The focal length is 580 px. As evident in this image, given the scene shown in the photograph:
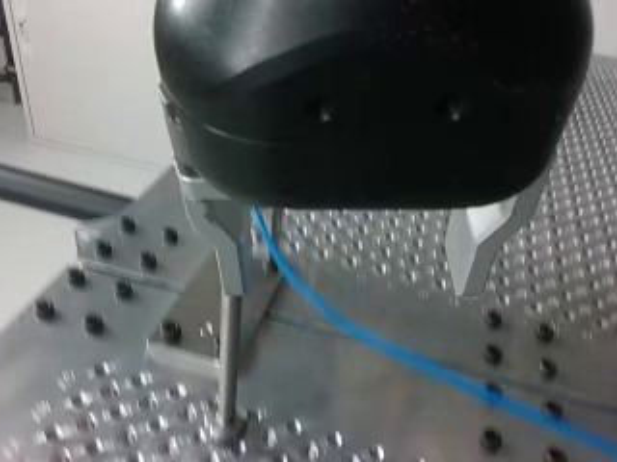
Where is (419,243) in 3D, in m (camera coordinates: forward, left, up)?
(0.420, -0.079, -0.009)

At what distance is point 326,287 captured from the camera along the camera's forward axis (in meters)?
0.367

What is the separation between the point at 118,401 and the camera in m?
0.278

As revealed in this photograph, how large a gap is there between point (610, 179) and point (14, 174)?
51.6 cm

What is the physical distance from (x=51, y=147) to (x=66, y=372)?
1726 millimetres

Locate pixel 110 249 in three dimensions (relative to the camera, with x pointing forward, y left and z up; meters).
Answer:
(0.368, 0.124, -0.012)

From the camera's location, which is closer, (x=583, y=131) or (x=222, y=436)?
(x=222, y=436)

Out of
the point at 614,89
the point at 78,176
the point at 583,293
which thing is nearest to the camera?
the point at 583,293

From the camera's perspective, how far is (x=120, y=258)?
364mm

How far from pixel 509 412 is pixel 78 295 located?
24.4cm

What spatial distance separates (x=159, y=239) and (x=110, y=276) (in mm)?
46

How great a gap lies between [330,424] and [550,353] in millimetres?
145

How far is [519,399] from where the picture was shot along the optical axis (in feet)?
1.013

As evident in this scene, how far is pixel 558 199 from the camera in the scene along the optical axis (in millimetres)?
495

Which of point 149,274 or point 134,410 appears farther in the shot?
point 149,274

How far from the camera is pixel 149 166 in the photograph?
1802 mm

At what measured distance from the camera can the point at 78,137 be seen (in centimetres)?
180.7

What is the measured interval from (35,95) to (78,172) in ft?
0.858

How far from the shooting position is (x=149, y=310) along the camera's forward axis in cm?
33.1

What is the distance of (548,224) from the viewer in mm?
460

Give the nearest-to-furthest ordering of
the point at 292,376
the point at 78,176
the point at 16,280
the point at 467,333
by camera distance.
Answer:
the point at 292,376 < the point at 467,333 < the point at 16,280 < the point at 78,176

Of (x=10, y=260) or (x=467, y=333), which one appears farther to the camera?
(x=10, y=260)

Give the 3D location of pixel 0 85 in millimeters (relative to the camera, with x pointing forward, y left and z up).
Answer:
(2054, 1066, 504)
